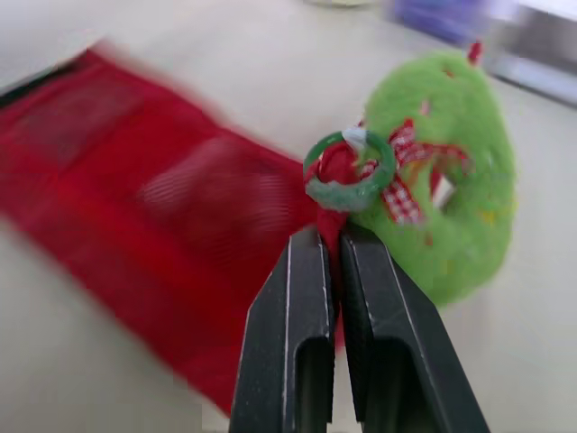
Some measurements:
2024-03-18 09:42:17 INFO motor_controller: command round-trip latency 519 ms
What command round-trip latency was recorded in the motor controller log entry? The recorded command round-trip latency was 519 ms.
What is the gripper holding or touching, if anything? Red fabric-like material near a green ring
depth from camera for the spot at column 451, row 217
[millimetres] 106
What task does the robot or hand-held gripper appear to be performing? Picking up or moving a small item
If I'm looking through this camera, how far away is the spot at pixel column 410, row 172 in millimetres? 96
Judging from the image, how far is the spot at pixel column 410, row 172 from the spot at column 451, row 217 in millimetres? 23
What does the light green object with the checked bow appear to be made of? Soft, fuzzy fabric
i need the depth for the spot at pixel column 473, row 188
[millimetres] 110
